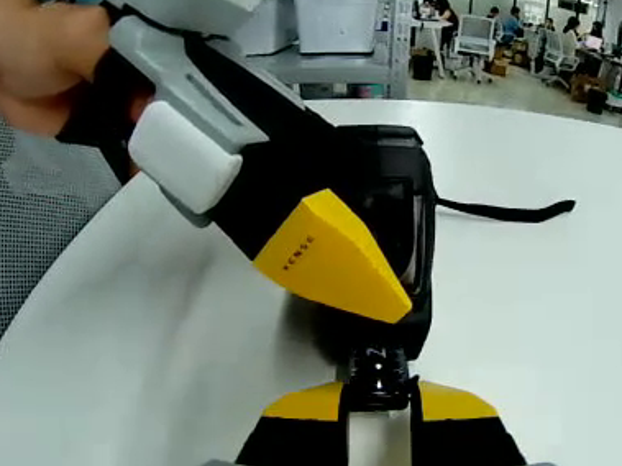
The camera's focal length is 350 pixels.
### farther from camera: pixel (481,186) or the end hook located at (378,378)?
Pixel (481,186)

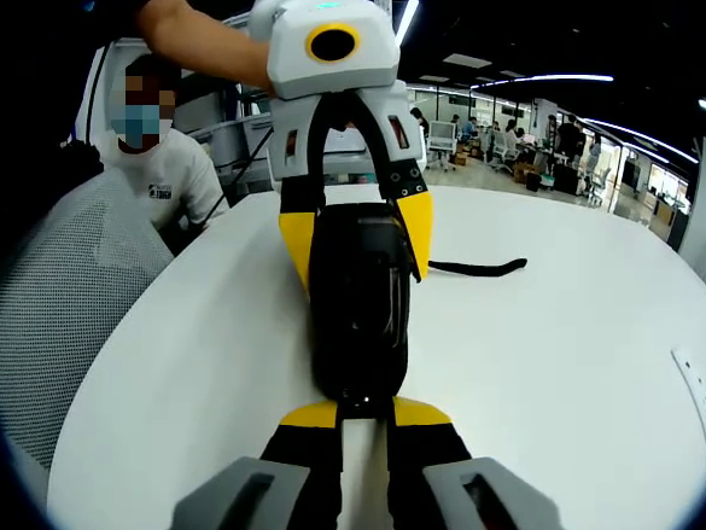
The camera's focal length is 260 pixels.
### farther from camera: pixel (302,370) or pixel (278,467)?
Pixel (302,370)

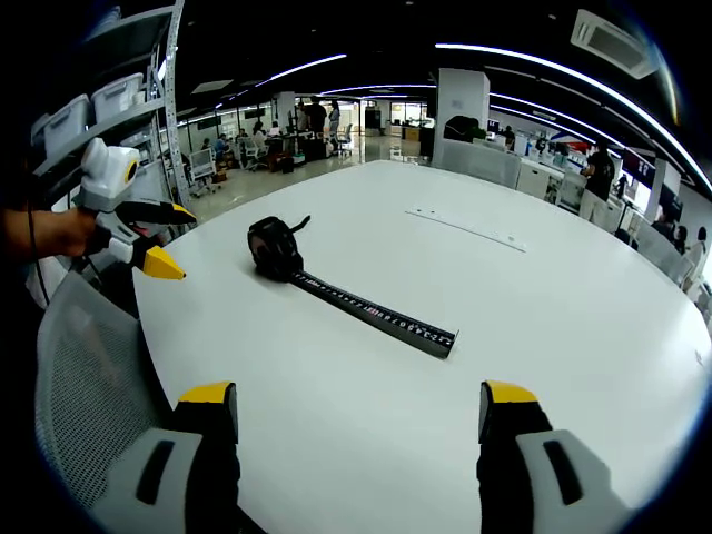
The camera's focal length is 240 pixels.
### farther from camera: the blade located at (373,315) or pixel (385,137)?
Pixel (385,137)

